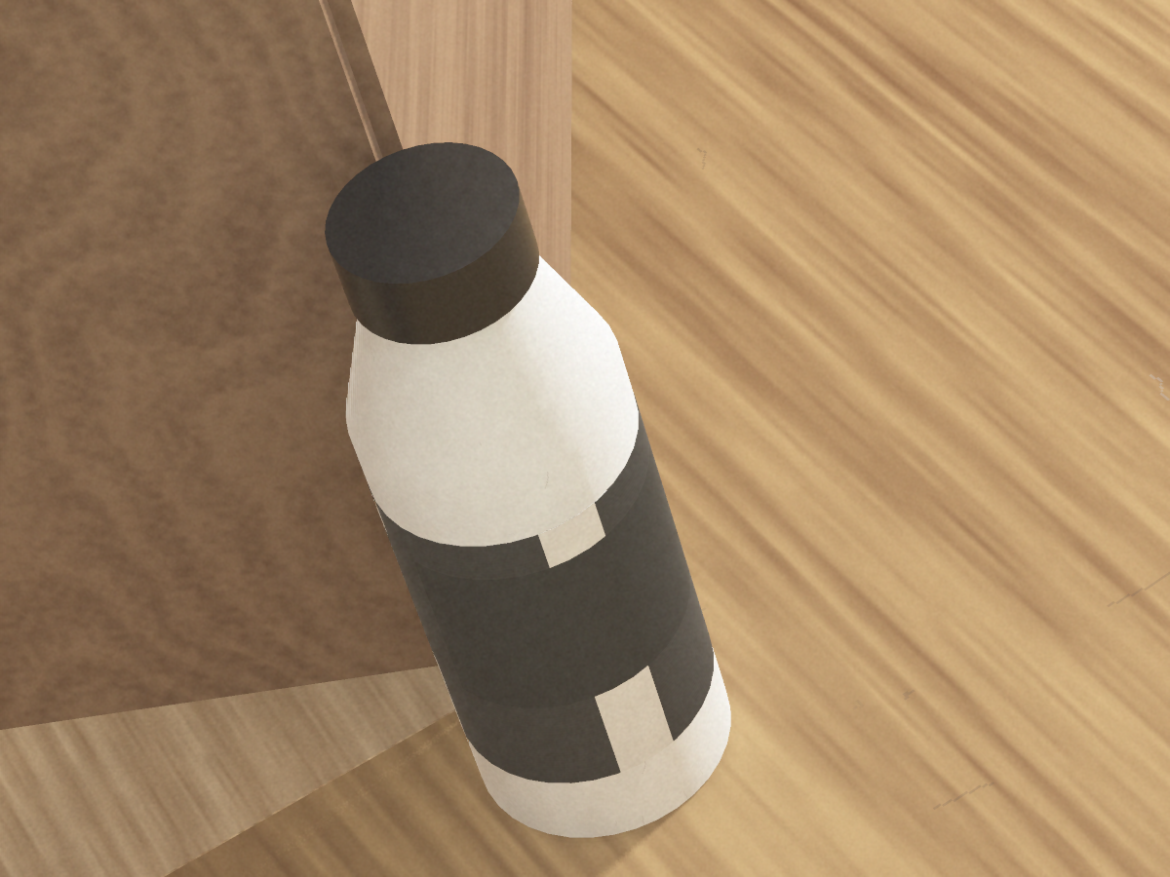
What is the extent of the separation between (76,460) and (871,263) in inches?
6.50

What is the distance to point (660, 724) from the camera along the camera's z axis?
67.1cm

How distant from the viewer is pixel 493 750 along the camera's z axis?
67.6 centimetres

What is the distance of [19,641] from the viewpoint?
0.714 m

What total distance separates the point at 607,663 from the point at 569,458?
45 millimetres

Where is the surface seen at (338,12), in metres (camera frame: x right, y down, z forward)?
(-0.037, -0.064, 0.616)

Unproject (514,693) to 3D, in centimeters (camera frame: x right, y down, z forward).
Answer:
(-1.1, 4.1, 65.8)

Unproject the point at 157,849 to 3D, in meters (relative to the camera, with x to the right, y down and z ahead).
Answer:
(-0.074, 0.071, 0.704)

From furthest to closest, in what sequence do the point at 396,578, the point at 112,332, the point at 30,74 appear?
the point at 396,578 > the point at 112,332 > the point at 30,74

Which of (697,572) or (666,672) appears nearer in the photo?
(666,672)

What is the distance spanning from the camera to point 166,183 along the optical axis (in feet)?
2.083

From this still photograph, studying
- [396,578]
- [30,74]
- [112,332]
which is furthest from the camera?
[396,578]

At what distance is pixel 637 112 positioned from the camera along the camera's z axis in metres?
0.807

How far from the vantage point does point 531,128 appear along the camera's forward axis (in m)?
0.760

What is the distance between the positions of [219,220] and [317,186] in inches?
0.68

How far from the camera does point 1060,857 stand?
0.661 m

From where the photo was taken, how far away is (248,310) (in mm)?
655

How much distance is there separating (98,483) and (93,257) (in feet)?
0.173

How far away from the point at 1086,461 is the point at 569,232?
121 mm

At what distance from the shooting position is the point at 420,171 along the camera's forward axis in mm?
617

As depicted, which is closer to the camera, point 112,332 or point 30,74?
point 30,74

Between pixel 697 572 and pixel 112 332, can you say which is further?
pixel 697 572

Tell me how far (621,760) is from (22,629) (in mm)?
113
